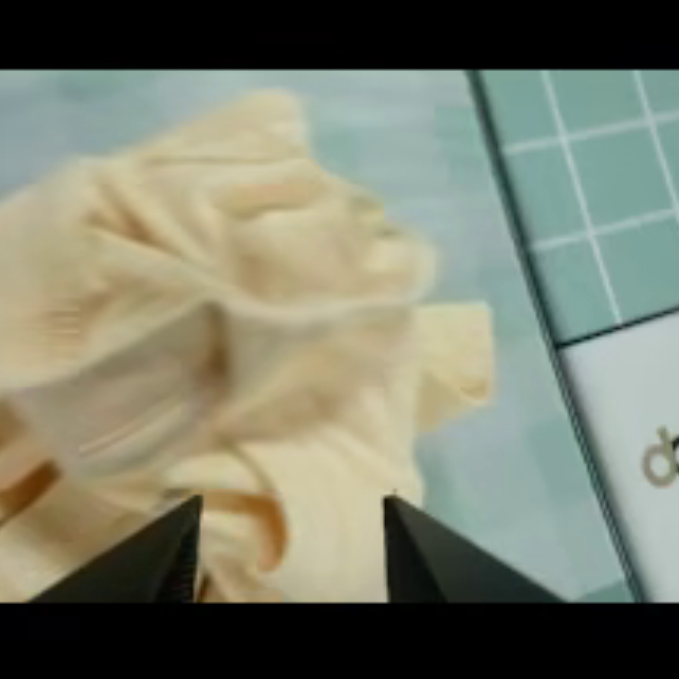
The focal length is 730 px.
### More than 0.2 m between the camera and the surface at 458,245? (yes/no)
Yes

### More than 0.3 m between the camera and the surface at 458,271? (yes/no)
Yes

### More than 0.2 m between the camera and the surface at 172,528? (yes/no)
No

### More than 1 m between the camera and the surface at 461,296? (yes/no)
No

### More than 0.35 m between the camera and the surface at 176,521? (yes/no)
No

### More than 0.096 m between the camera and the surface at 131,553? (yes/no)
Yes

